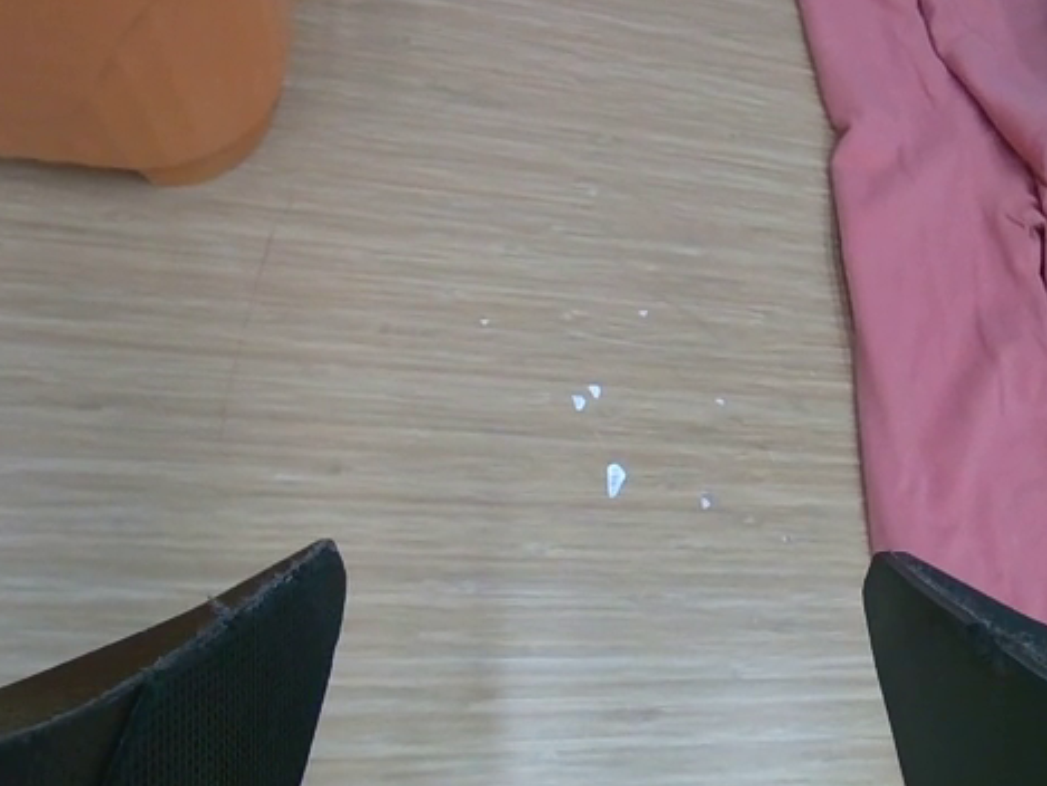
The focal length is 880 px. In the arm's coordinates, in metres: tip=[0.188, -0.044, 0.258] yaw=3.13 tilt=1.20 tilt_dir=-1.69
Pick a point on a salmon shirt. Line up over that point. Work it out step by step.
Salmon shirt: at (1010, 278)
Spot straight below the gripper: (467, 669)
Gap right in the image ≈ 0.302 m
Gap up in the image ≈ 0.229 m
Image right, in the arm's axes = (cos(yaw), sin(yaw)) = (cos(3.13), sin(3.13)) = (-1.000, 0.012)
Image up, in the arm's axes = (-sin(yaw), cos(yaw)) = (-0.012, -1.000)
Move = gap right × image right + gap up × image up = 0.302 × (-1.000, 0.012) + 0.229 × (-0.012, -1.000) = (-0.305, -0.225) m
Target = tip + move = (0.188, -0.044) + (-0.305, -0.225) = (-0.117, -0.269) m
Distance to move = √((-0.305)² + (-0.225)²) = 0.379 m
Lined up to begin with (within 0.02 m)? 0.379 ≥ 0.02, so no
